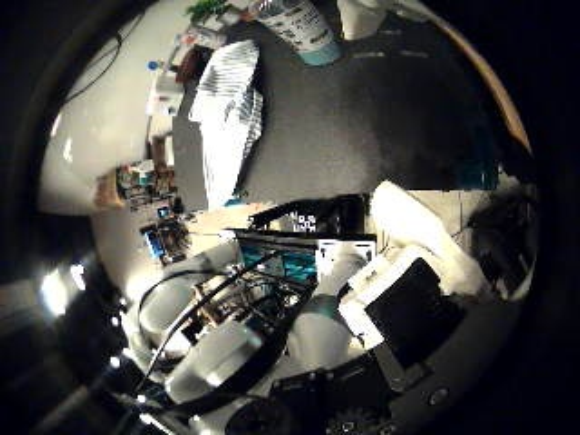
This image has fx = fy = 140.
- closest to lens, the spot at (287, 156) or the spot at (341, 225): the spot at (287, 156)
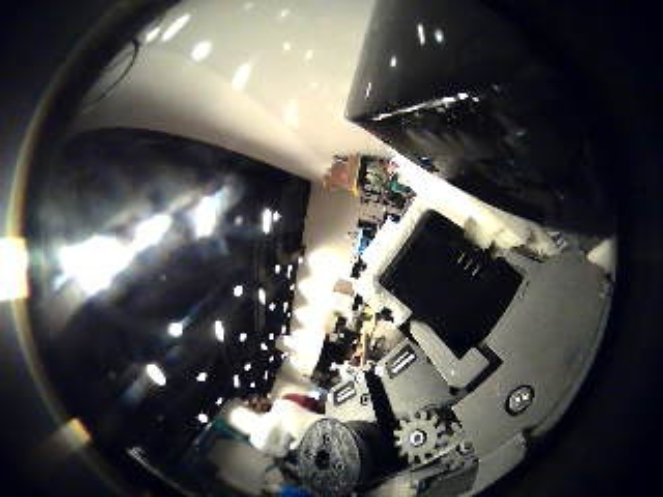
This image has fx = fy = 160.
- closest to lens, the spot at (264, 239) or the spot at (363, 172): the spot at (363, 172)
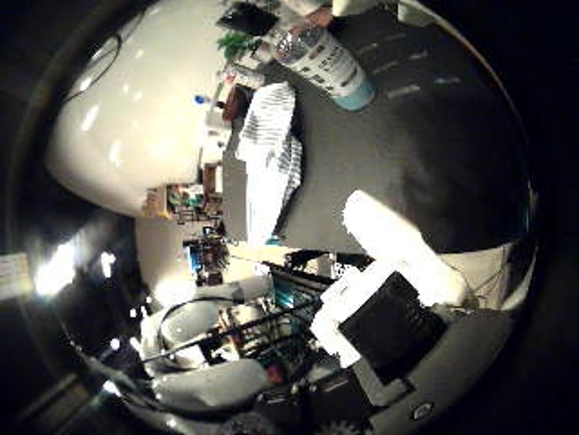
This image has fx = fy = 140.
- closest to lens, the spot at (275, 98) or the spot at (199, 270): the spot at (275, 98)
